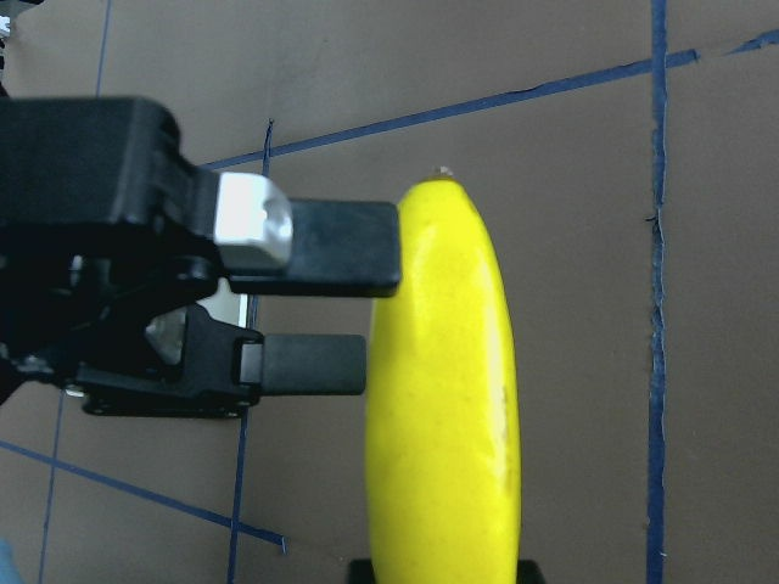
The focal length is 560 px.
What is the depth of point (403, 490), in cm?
13.1
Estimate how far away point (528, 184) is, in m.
0.439
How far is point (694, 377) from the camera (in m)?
0.357
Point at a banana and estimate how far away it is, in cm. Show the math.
Position in the image: (442, 432)
Edge pixels: (368, 379), (515, 379)
Size in the image = 515 - 368 = 147 px
Physical size ≈ 3.7 cm
Distance from the camera = focal length * physical size / size in the image = 560 * 3.7 / 147 = 14.1 cm
